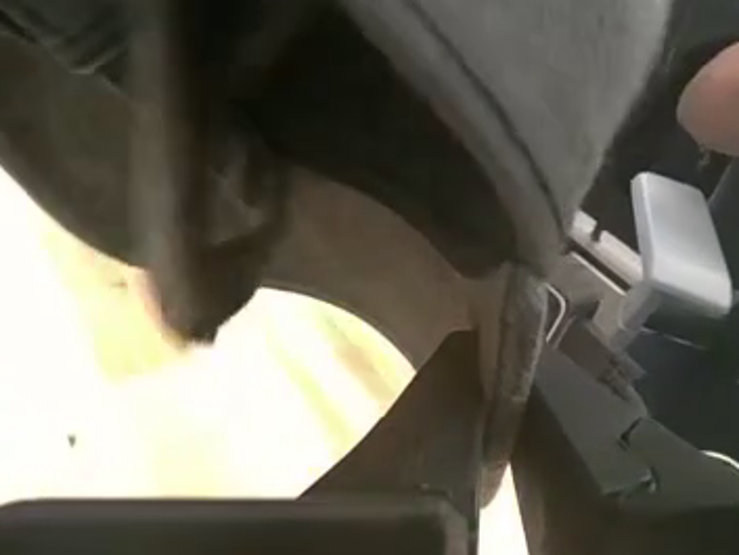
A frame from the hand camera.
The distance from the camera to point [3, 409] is 10.6 inches.
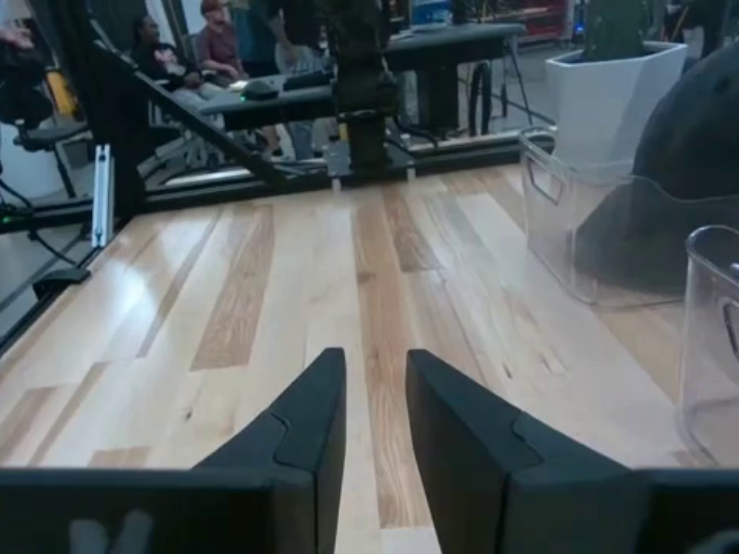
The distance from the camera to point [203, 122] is 26.8 inches.
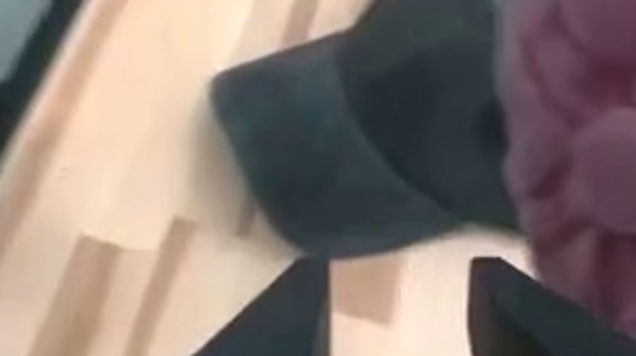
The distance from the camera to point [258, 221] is 18.3 inches.
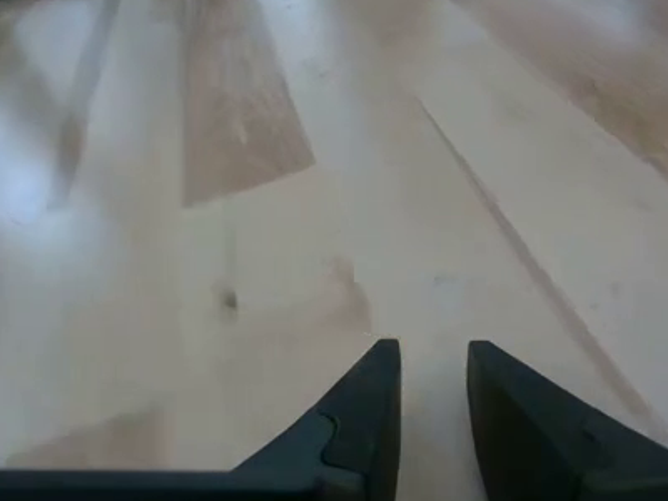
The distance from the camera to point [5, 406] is 5.6 inches.
